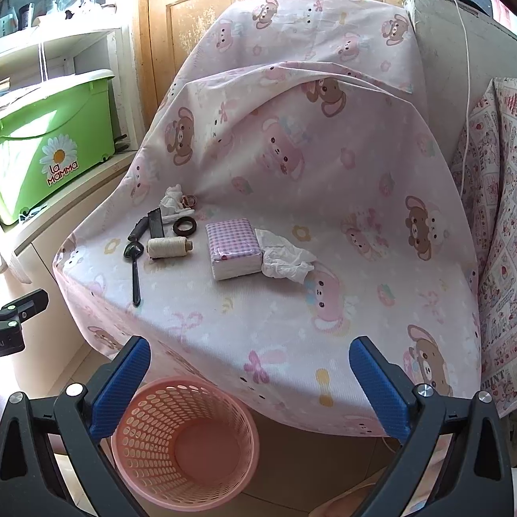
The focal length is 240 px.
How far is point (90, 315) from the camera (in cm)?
36.3
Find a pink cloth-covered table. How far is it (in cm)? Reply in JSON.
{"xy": [290, 318], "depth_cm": 22.0}
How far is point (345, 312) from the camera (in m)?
0.221
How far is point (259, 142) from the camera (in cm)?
28.3
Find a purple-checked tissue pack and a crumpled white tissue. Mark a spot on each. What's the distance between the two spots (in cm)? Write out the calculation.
Purple-checked tissue pack: pixel (236, 249), depth ≈ 24.8 cm
Crumpled white tissue: pixel (284, 263), depth ≈ 24.2 cm
Gap across the image ≈ 5.1 cm
Depth gap = 24.8 - 24.2 = 0.6 cm
Straight-line distance = √(gap across the image² + depth gap²) = √(5.1² + 0.6²) = 5.1 cm
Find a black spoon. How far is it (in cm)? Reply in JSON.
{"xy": [135, 275], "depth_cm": 26.4}
